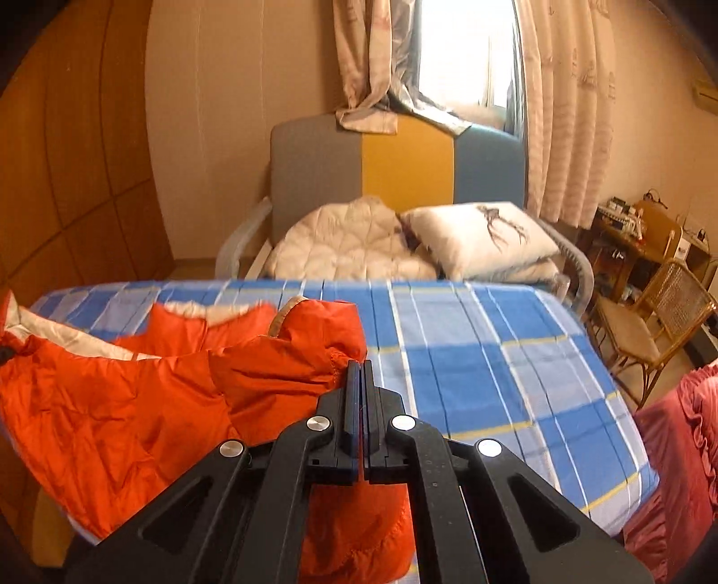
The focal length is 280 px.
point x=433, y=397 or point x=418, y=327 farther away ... Point x=418, y=327.
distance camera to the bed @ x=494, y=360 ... 15.0 inches.
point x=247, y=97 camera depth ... 40.1 inches.
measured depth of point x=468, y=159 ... 37.3 inches.
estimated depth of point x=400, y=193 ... 39.5 inches.
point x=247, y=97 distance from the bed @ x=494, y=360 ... 58.1 inches.
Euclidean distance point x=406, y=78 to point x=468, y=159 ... 18.6 inches.
